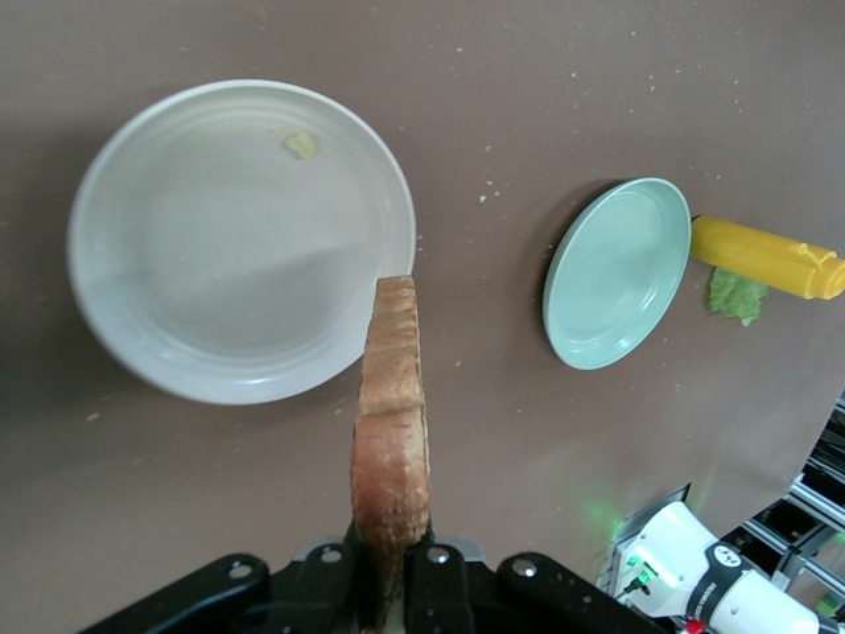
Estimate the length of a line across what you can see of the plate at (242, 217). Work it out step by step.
Actual size ≈ 19.5 cm
Opposite edges: (153, 382), (322, 95)
Size in pixels = √((322 − 153)² + (382 − 95)²) = 333 px
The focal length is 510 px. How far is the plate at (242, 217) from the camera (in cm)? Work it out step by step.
Depth = focal length × actual size ÷ size in pixels = 510 × 19.5 ÷ 333 = 29.9 cm
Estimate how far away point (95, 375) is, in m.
0.30
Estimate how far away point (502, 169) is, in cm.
40.0
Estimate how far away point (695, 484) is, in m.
0.91
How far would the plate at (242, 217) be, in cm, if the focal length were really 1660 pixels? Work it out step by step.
Depth = focal length × actual size ÷ size in pixels = 1660 × 19.5 ÷ 333 = 97.2 cm
